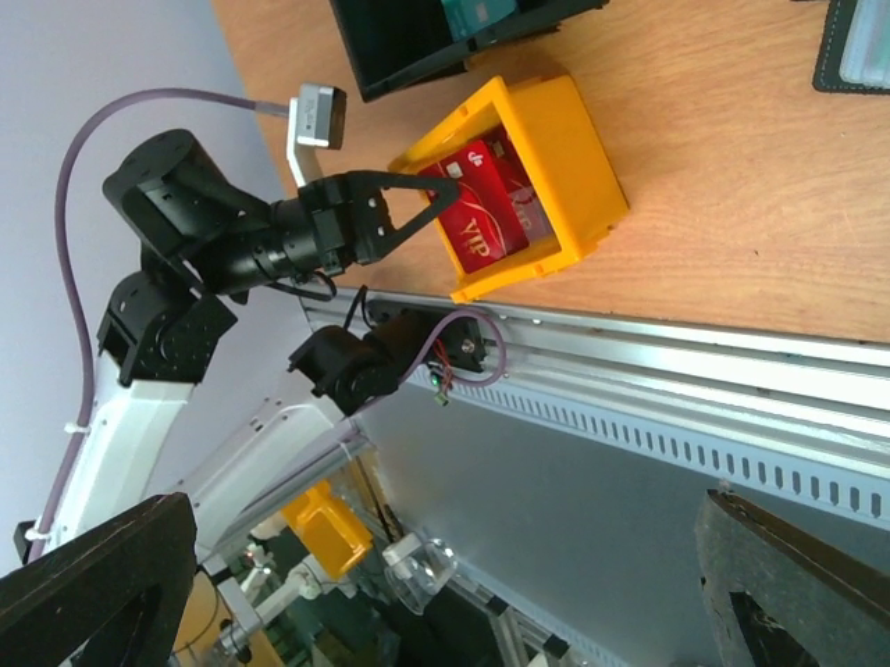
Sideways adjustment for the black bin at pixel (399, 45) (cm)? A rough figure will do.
3 left

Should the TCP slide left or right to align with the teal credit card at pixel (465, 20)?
right

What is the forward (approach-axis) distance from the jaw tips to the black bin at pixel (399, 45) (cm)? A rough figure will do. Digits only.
38

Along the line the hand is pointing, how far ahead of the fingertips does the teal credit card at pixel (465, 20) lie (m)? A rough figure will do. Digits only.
0.37

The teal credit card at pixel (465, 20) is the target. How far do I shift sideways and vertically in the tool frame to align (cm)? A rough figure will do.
1 right and 10 up

